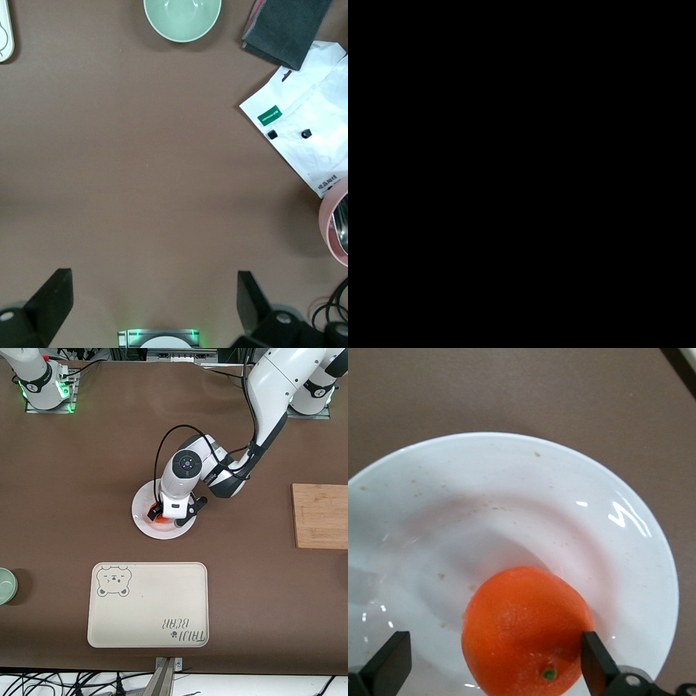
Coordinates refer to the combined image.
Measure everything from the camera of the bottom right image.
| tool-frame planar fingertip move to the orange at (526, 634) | 1.6 cm right; 1.5 cm up. |
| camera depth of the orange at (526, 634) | 13.5 cm. |
